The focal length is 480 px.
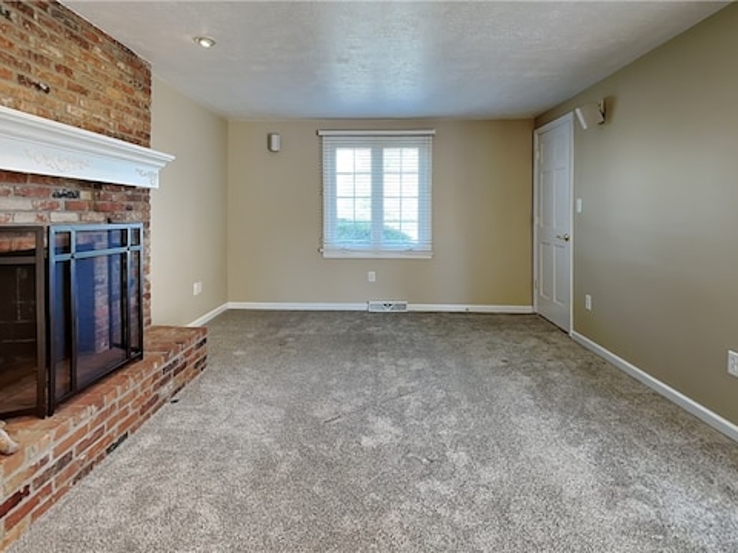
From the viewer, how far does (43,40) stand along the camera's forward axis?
226cm

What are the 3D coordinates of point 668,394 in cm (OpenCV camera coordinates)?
(178, 70, 294)

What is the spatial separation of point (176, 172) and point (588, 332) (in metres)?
3.71

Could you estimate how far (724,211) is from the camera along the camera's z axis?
2495 mm

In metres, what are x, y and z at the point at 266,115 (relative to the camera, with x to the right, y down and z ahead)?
(-1.11, -1.74, 5.15)

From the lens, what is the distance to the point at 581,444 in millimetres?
2301

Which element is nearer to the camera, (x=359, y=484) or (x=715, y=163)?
(x=359, y=484)

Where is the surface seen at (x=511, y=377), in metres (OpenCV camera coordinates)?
(0.95, 0.68, 3.27)

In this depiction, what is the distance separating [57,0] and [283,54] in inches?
50.7

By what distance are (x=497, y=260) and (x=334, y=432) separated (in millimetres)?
3661

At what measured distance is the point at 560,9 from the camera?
2.55m

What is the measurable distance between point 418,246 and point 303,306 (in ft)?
4.94

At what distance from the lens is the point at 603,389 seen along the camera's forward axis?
10.1 ft

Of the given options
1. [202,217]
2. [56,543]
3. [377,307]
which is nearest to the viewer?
[56,543]

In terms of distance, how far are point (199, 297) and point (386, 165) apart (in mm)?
2496

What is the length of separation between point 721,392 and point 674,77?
70.9 inches

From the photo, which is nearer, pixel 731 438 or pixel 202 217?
pixel 731 438

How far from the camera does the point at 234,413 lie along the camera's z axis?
8.45 ft

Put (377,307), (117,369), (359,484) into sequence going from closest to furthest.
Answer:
(359,484) → (117,369) → (377,307)

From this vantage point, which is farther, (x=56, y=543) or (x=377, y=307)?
(x=377, y=307)

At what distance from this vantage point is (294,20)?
263cm

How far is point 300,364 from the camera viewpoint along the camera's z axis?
3.48 m

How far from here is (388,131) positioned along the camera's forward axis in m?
5.35
